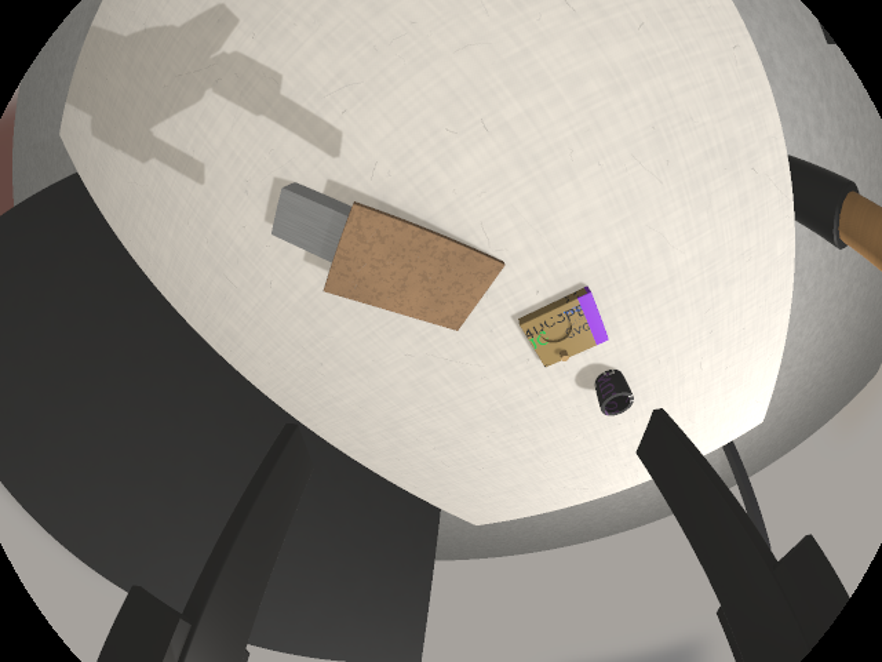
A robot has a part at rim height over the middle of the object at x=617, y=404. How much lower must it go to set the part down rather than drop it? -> About 2.8cm.
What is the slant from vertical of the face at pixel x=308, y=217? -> About 90°.
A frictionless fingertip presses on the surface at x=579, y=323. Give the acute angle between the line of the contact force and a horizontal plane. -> About 89°.
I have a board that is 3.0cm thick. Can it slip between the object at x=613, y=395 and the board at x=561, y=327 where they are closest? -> Yes.
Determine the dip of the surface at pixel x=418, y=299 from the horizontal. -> About 15°.
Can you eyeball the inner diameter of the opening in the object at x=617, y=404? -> About 2.9cm.
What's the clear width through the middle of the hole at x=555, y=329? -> About 2.9cm.
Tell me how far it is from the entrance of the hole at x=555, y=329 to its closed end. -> About 0.4cm.
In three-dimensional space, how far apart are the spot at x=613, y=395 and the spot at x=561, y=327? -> About 9.2cm.
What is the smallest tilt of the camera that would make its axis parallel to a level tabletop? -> About 52°.
